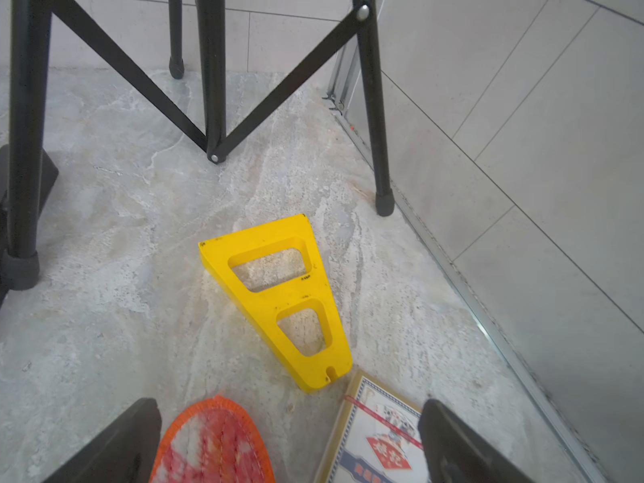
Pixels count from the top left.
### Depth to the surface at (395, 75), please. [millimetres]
The surface at (395, 75) has a depth from the camera of 368 mm.

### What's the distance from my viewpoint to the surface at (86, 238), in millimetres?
The camera is separated from the surface at (86, 238) by 191 mm.

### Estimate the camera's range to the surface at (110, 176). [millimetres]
The surface at (110, 176) appears at a camera distance of 232 mm.

